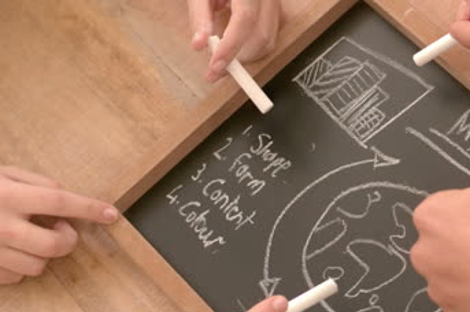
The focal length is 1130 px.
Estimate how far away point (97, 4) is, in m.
1.01
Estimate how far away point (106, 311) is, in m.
0.91
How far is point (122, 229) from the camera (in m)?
0.90
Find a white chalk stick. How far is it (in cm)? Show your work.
Position in the image: (245, 81)
Edges: (210, 37), (269, 110)
Span in the image = sqrt((269 - 210)**2 + (110 - 37)**2) = 94 px
True span ~ 7.5 cm
Depth = focal length * true span / span in the image = 1130 * 7.5 / 94 = 90.2 cm
